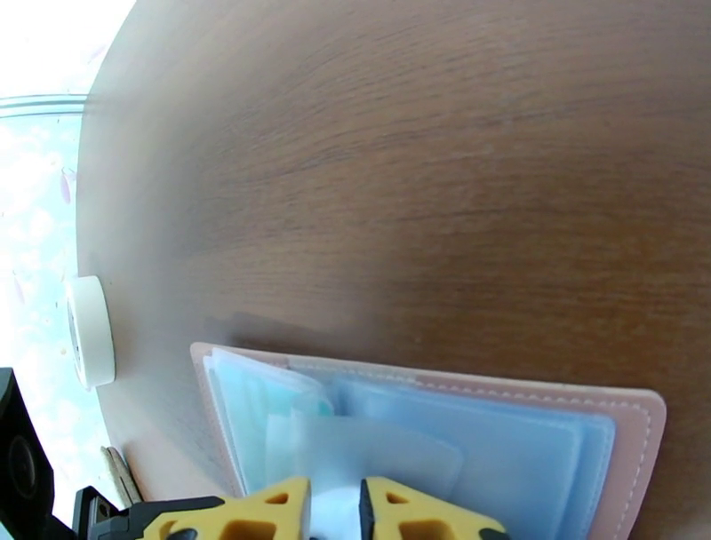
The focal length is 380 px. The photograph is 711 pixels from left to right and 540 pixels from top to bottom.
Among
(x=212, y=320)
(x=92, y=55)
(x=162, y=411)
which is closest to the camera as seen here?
(x=212, y=320)

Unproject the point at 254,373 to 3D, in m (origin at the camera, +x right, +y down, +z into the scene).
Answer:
(-0.032, 0.026, 0.122)

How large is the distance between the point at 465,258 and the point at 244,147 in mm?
88

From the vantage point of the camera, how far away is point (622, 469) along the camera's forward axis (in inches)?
2.16

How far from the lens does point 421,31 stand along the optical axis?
0.072 meters

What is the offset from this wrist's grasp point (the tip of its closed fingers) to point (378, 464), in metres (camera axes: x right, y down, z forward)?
(0.005, -0.004, 0.003)

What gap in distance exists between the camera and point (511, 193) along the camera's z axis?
2.64 inches

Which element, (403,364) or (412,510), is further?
(403,364)

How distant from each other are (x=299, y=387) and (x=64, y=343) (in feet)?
1.906

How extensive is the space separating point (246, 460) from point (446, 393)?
0.091m

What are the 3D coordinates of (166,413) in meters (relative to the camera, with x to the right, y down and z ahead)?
(-0.123, 0.079, 0.221)

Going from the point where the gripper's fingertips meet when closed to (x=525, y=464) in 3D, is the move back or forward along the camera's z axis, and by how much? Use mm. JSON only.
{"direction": "back", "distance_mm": 21}

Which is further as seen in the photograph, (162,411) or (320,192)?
(162,411)

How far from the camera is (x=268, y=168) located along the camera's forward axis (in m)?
0.114

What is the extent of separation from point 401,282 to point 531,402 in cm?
4.1

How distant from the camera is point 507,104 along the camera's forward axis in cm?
6.3

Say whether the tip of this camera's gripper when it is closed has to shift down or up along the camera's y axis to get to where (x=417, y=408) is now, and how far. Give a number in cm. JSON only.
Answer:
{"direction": "up", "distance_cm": 2.2}

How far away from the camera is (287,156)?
0.352 feet

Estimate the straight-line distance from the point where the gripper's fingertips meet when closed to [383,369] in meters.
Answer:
0.031

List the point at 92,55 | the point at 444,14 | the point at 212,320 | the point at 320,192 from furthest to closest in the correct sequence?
the point at 92,55 → the point at 212,320 → the point at 320,192 → the point at 444,14

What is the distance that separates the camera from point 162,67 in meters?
0.173

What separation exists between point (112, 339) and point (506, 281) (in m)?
0.349

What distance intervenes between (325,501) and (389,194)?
0.298 ft

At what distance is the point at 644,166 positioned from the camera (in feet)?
0.156

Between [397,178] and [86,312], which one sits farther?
[86,312]

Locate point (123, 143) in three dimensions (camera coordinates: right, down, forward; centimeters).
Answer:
(-17.5, -11.7, 23.0)

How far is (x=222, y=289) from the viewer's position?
0.142 metres
